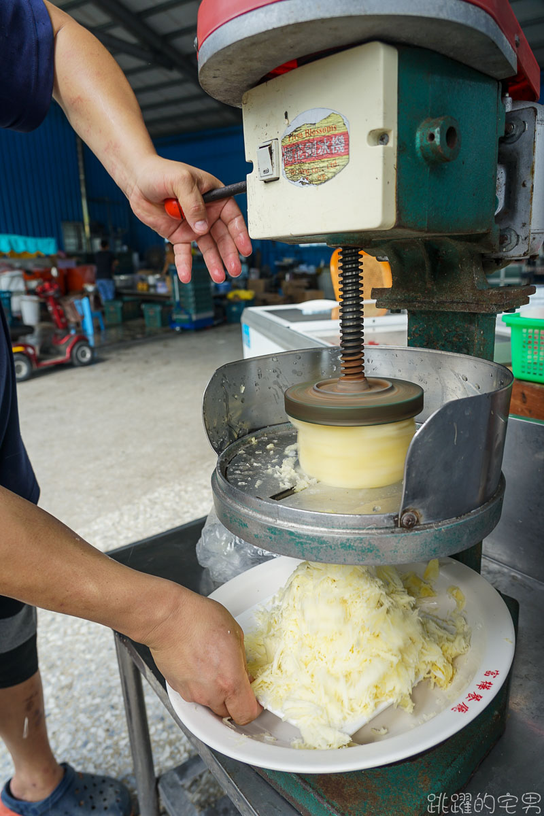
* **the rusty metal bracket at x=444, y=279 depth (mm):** 820
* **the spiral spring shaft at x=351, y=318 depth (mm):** 759
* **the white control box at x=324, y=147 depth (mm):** 610
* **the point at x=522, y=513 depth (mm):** 1036
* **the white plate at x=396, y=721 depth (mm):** 687
